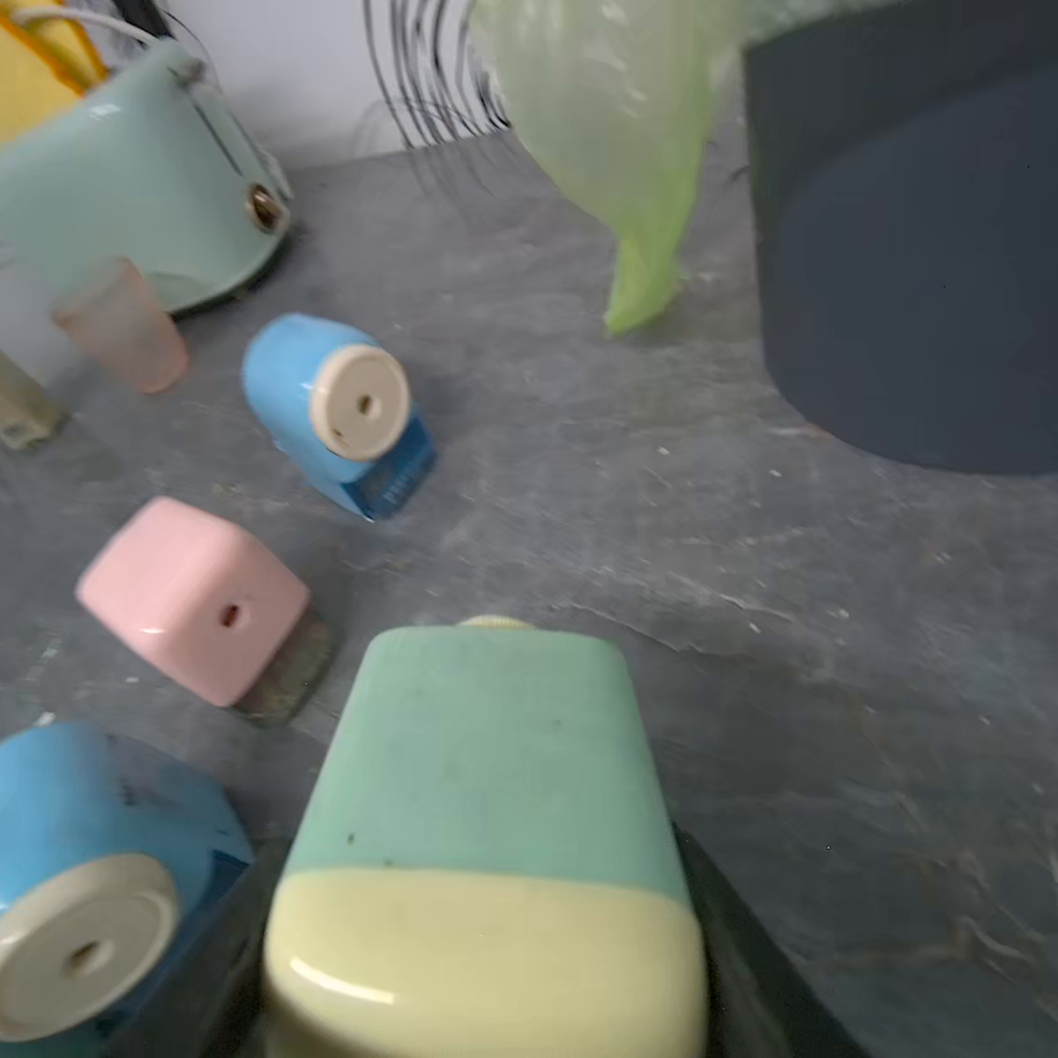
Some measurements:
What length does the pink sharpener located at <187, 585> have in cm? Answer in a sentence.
I'd put the pink sharpener located at <187, 585> at 9.8 cm.
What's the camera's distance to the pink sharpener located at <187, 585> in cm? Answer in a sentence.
It's roughly 20.8 cm from the lens.
